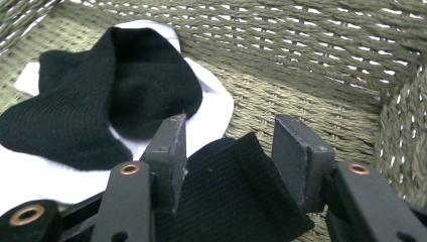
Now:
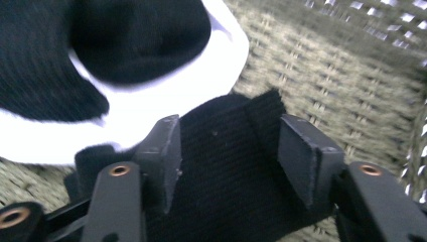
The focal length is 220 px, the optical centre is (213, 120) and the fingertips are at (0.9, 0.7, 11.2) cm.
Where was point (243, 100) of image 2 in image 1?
[231, 142]
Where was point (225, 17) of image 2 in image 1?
[213, 82]
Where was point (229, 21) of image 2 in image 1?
[217, 85]
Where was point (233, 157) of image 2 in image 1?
[226, 187]
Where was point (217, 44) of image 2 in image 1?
[209, 102]
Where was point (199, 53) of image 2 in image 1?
[196, 111]
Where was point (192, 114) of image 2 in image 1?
[193, 157]
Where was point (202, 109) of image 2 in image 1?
[200, 153]
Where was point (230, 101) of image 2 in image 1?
[221, 144]
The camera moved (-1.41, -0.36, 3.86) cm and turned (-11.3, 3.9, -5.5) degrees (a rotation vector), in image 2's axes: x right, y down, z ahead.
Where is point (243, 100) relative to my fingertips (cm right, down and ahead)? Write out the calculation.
Match in image 1: (231, 142)
Lens distortion: small
With the camera's turn undone = (231, 142) rotated by (11.3, -3.9, 5.5) degrees = (216, 99)
Parallax in x = 216 - 243 = -27 px
Pixels from centre = 216 - 213 = 3 px
Depth = (focal length × move right - pixels from centre × move ahead) / parallax = (220 × (-1.41) - 3 × 3.86) / (-27) = (-310.2 - 11.58) / (-27) = -321.78 / (-27) = 11.9 cm
Right of the camera = (x - centre x) × depth / focal length = (243 - 213) × 11.9 / 220 = 1.6 cm
Down from the camera = (y - centre y) × depth / focal length = (100 - 120) × 11.9 / 220 = -1.1 cm
Offset = (right, down, depth) - fingertips = (1.6, -1.1, 11.9) - (0.9, 0.7, 11.2) = (0.7, -1.8, 0.7) cm
Between the fingers? maybe
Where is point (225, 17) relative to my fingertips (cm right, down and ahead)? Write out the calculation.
Match in image 1: (213, 82)
Lens distortion: small
With the camera's turn undone = (213, 82) rotated by (11.3, -3.9, 5.5) degrees = (204, 34)
Parallax in x = 204 - 225 = -21 px
Pixels from centre = 204 - 213 = -9 px
Depth = (focal length × move right - pixels from centre × move ahead) / parallax = (220 × (-1.41) - (-9) × 3.86) / (-21) = (-310.2 - (-34.74)) / (-21) = -275.46 / (-21) = 13.1 cm
Right of the camera = (x - centre x) × depth / focal length = (225 - 213) × 13.1 / 220 = 0.7 cm
Down from the camera = (y - centre y) × depth / focal length = (17 - 120) × 13.1 / 220 = -6.1 cm
Offset = (right, down, depth) - fingertips = (0.7, -6.1, 13.1) - (0.9, 0.7, 11.2) = (-0.2, -6.8, 1.9) cm
Between the fingers? no
